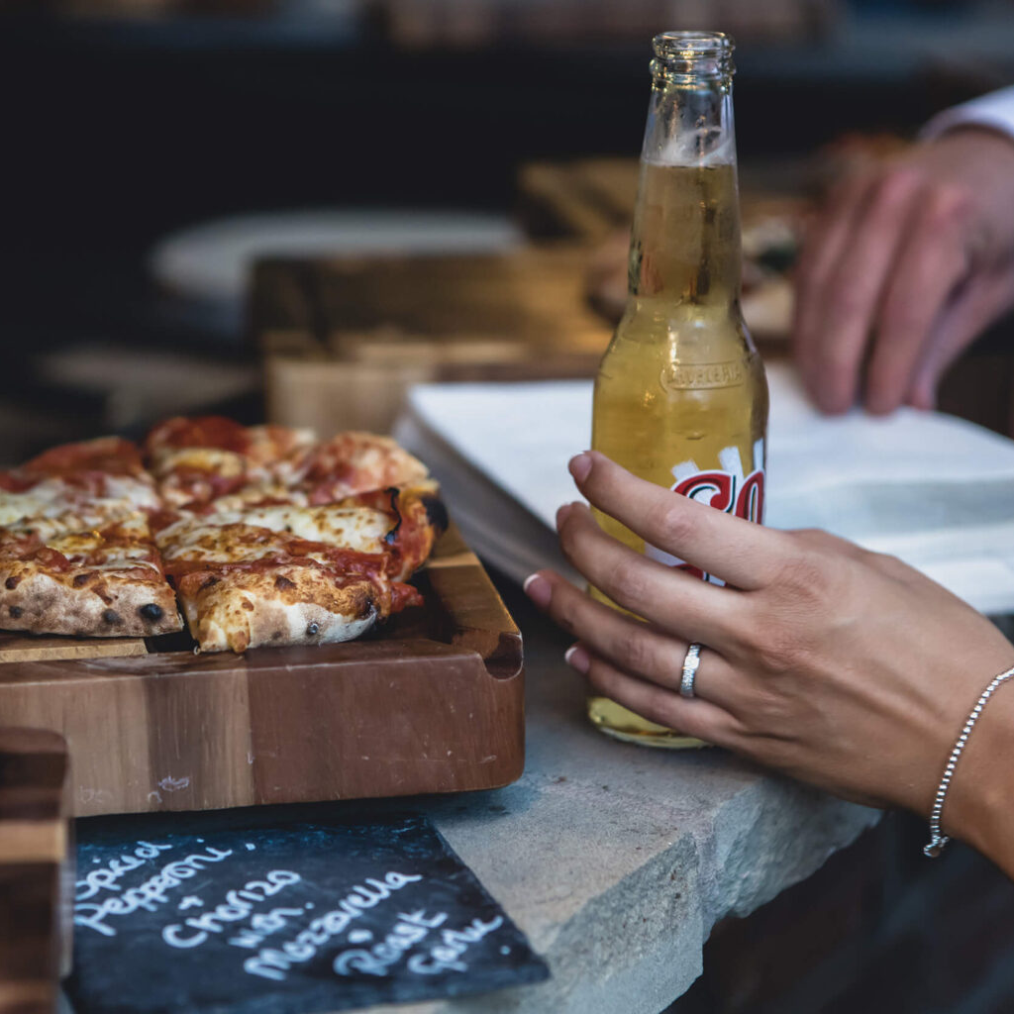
the pizza at pixel 166,540 / the glass beer bottle at pixel 682,324 distance: 18.6 centimetres
viewer distance to the pizza slice at pixel 23,548: 71.4 centimetres
the pizza slice at pixel 23,548 to the point at 517,553 straight line: 21.4 centimetres
distance camera to the glass beer bottle at pixel 682,324: 70.8 centimetres
the point at 4,704 or the point at 517,553 farther away: The point at 517,553
depth of the pizza at pixel 166,540: 73.7 centimetres
distance from camera to the point at 558,739: 75.4 centimetres
